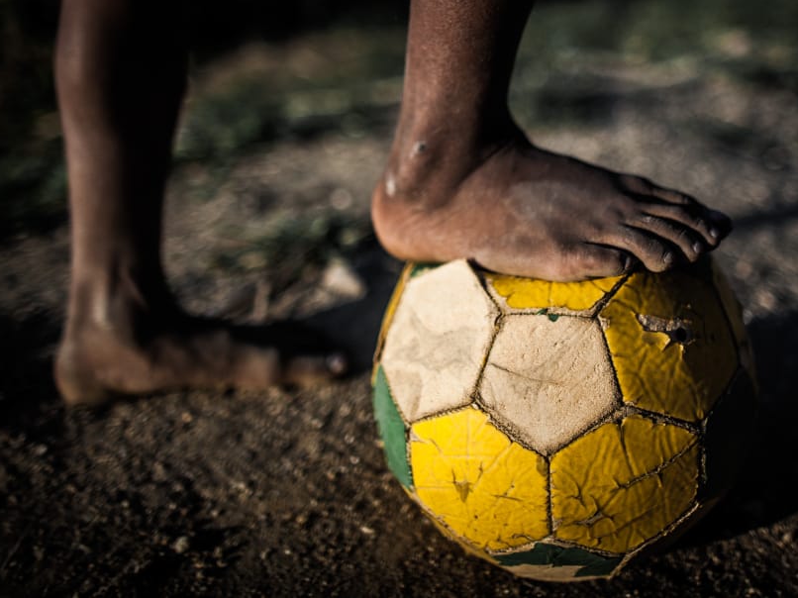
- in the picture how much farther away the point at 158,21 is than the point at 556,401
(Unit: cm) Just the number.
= 15.9
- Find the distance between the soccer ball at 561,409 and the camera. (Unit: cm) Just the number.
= 41.7
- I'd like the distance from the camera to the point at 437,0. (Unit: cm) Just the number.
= 44.8
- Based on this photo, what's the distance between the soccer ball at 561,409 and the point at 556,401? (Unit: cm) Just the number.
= 0.5
